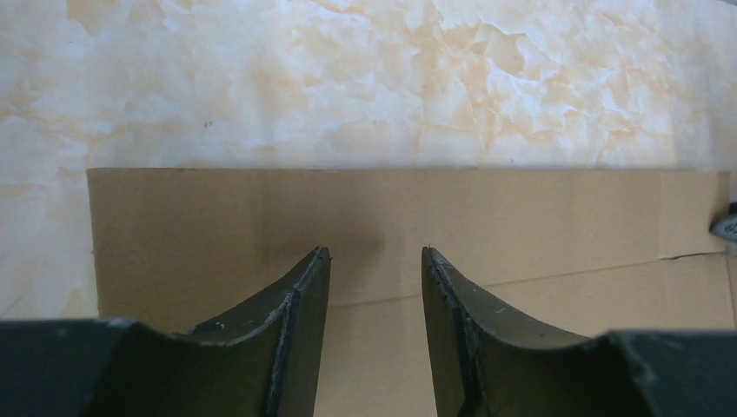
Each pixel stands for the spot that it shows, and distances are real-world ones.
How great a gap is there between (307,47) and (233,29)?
0.032 metres

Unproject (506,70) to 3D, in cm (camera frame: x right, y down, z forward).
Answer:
(7.7, -8.0, 21.7)

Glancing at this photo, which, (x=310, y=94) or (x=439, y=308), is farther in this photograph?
(x=310, y=94)

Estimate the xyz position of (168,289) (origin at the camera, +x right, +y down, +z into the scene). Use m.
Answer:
(-0.077, 0.030, 0.140)

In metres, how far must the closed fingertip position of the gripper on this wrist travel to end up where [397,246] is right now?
0.027

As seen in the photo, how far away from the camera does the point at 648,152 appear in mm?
259

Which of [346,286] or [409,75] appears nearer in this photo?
[346,286]

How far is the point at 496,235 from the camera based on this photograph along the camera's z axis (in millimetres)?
196

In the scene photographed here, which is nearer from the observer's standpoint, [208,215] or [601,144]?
[208,215]

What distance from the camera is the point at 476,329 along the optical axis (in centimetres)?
7.3

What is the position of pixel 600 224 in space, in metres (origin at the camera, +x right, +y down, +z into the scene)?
(0.137, 0.010, 0.225)

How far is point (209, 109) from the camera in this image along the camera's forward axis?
0.506 feet

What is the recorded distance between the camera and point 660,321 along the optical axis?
9.51 inches

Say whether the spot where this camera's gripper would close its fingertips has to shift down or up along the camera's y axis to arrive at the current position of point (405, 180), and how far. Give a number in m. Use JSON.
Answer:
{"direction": "up", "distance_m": 0.033}

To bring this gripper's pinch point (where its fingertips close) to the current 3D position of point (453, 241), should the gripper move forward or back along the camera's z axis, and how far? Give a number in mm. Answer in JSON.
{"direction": "forward", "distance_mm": 36}

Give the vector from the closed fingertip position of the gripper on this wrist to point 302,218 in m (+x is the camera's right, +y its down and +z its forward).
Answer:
(-0.030, -0.015, 0.010)

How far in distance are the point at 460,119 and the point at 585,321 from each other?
0.452 ft

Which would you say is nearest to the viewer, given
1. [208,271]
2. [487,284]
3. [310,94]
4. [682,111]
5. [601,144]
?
[208,271]

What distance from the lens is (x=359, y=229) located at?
6.59 inches

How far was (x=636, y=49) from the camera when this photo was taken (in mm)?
266

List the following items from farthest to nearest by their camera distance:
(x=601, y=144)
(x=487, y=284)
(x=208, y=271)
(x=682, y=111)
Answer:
(x=682, y=111) → (x=601, y=144) → (x=487, y=284) → (x=208, y=271)

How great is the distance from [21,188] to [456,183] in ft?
0.572

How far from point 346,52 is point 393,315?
0.126 m

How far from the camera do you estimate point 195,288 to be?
0.469 feet

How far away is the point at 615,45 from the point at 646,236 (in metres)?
0.133

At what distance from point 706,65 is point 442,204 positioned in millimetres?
282

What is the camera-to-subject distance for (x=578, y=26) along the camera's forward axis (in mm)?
246
